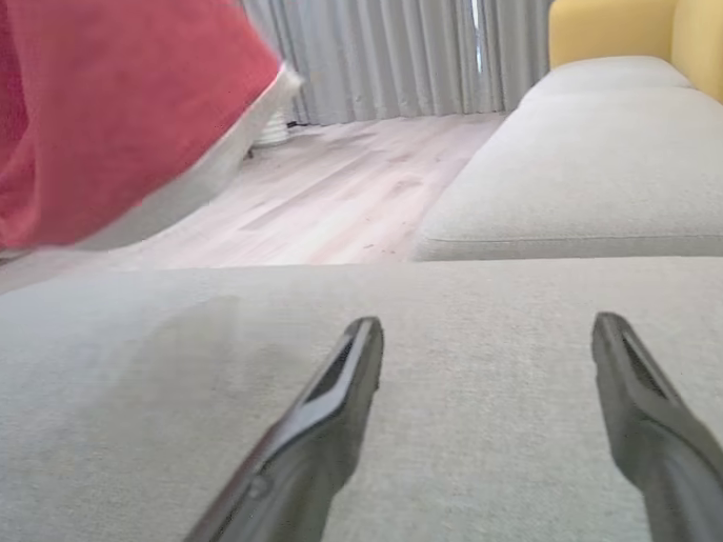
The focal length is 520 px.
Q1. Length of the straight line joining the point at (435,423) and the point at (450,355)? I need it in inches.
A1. About 2.3 inches, straight-line.

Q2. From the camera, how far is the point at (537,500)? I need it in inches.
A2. It's about 8.1 inches away.

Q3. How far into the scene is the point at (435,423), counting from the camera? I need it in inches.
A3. Around 10.3 inches.

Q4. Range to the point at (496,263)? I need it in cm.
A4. About 43.5 centimeters.

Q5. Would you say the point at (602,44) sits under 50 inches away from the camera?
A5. no

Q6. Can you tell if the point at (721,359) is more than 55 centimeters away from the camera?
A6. no

